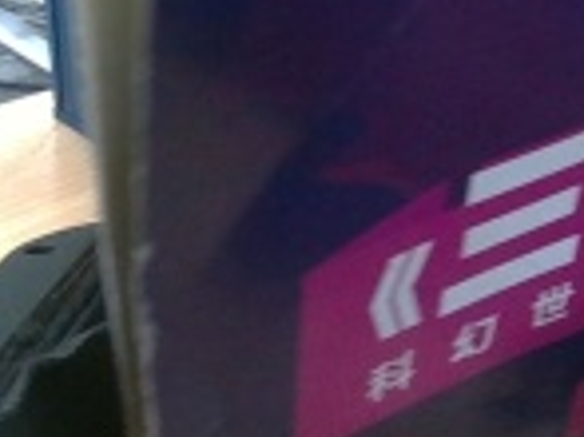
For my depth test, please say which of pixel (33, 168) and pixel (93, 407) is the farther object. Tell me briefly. Probably pixel (33, 168).
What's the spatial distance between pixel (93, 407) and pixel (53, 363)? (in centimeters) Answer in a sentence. My estimate is 1.0 centimeters.
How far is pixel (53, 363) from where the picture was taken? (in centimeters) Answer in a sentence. The depth is 7.5 centimeters.
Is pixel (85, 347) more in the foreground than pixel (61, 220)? Yes.
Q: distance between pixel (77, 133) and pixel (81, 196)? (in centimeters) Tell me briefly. Looks like 6.2 centimeters.
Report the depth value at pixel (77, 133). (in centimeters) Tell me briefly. Somewhere near 47.3 centimeters.
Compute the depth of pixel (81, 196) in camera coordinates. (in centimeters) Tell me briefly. Maybe 42.3 centimeters.
